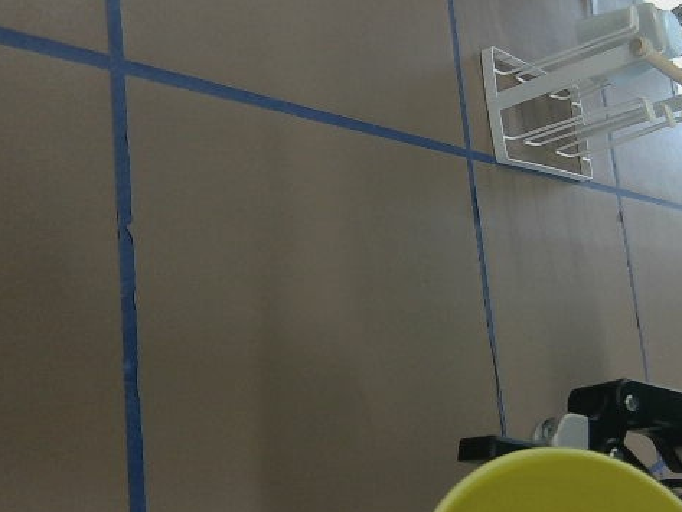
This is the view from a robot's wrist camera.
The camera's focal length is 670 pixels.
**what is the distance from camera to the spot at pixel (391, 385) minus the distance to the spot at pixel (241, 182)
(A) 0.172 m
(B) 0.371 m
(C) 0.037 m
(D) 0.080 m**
D

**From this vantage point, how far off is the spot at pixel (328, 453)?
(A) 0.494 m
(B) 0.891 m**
A

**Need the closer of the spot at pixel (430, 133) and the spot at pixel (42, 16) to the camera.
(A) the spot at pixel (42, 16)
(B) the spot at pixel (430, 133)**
A

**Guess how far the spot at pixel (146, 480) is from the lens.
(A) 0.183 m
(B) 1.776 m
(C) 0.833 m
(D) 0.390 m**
D

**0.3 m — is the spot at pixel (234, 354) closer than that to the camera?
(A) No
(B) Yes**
A

